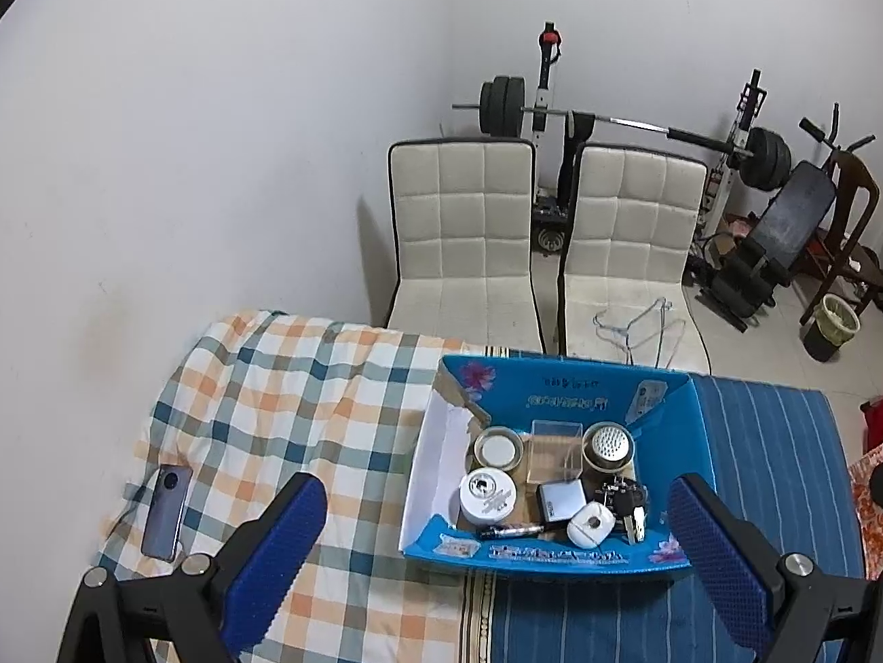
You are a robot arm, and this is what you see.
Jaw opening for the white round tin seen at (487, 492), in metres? I'd estimate 0.066 m.
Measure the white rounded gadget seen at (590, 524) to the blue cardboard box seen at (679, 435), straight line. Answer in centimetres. 15.5 cm or so.
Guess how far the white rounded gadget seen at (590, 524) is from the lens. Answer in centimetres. Looks like 43.1 cm.
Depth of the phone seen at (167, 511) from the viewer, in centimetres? The camera is 43.4 cm from the phone seen at (167, 511).
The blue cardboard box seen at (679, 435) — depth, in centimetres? Looks like 47.0 cm.
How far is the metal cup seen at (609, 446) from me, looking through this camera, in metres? Close to 0.480 m.
